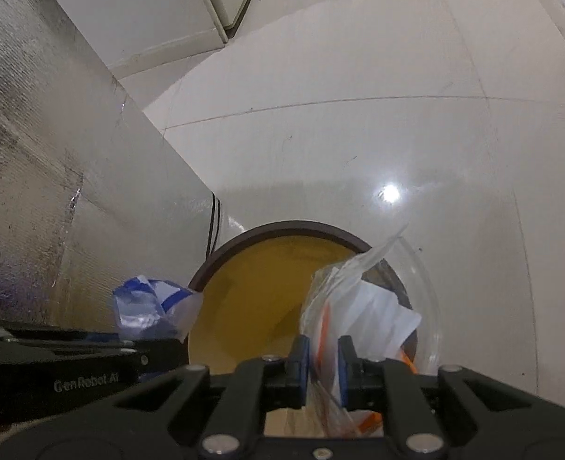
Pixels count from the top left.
The image puts point x=100, y=35 at a depth of 88.6 centimeters.
The range from the camera to point x=429, y=256 is 57.5 centimeters.
Measured from the camera, point x=540, y=281 is 49.6 centimeters away.
